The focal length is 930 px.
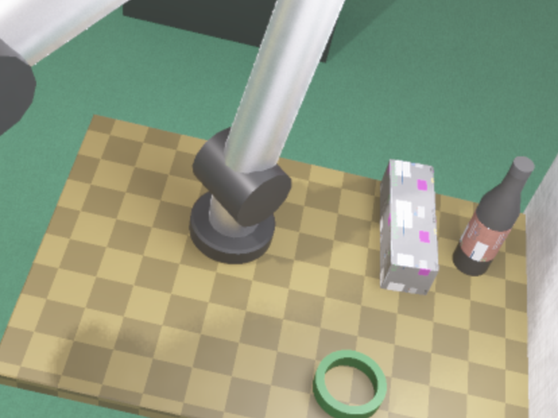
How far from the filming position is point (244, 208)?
129.1 centimetres

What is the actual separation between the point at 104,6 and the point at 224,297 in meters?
0.597

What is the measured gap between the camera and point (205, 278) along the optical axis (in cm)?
137.5

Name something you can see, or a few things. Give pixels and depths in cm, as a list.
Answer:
- box (407, 228): 141.6 cm
- bottle (492, 221): 136.3 cm

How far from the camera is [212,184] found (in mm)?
1314

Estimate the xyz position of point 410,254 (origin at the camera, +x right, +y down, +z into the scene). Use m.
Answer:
(0.196, 0.067, 1.385)

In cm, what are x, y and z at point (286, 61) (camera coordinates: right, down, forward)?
(0.9, -18.3, 116.1)

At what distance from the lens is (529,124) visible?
8.688 ft

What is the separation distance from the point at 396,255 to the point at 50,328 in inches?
20.09

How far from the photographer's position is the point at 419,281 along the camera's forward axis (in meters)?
1.395

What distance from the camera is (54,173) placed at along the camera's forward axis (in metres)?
2.249

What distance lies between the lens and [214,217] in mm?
1375

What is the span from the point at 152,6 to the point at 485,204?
151.4 centimetres

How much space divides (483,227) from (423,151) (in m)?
1.146

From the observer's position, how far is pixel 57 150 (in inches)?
90.43
